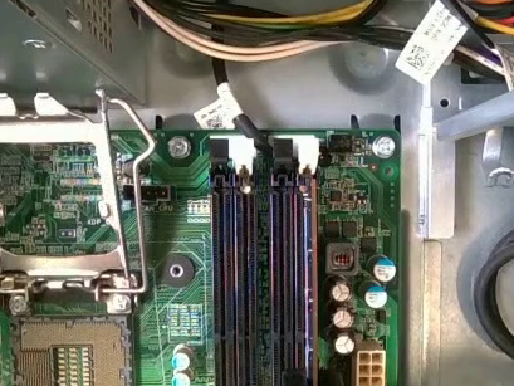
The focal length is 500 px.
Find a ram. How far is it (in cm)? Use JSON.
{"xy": [311, 288], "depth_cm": 16.7}
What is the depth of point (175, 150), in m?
0.174
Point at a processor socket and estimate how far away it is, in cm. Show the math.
Pixel: (71, 372)
Edges: (16, 375), (131, 373)
Apparent size = sqrt((131 - 16)^2 + (375 - 373)^2) = 115 px
True size: about 4.1 cm
Distance from the camera = focal length * true size / apparent size = 500 * 4.1 / 115 = 17.8 cm
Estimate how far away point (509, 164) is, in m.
0.194
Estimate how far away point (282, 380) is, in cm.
16.8
